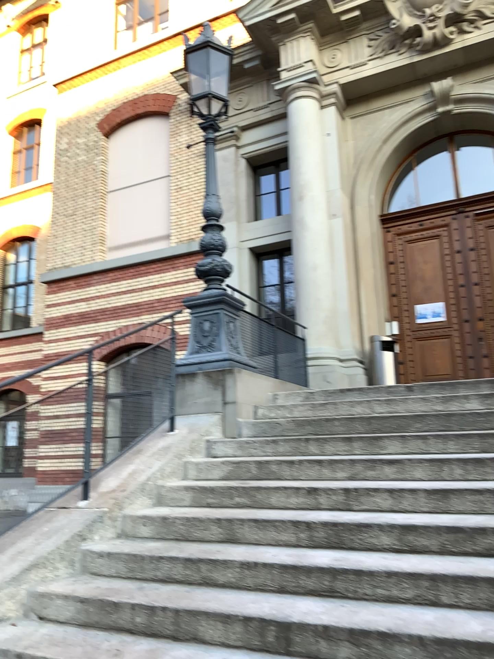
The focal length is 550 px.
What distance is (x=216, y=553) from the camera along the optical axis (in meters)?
2.81

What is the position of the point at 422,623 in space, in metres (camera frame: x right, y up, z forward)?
(0.67, -1.14, 2.08)

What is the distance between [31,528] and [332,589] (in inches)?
70.0

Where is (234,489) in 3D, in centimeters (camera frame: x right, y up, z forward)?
(-7, -105, 345)

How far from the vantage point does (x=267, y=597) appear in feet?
8.00

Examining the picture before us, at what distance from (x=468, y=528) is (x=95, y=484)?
2278 millimetres

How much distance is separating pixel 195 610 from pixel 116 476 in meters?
1.50

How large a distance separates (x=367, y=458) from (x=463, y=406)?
0.99m

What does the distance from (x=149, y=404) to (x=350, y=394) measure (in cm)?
188

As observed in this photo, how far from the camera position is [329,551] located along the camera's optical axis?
8.96 feet

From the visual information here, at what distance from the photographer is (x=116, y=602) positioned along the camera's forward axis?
99.6 inches

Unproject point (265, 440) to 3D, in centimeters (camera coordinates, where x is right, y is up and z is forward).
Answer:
(14, -89, 414)

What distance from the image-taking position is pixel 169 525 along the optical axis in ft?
10.6

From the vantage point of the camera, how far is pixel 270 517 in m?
3.06

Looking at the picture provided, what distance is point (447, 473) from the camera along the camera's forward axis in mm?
3174

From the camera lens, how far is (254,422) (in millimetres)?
4551

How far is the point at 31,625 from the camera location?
2525 mm
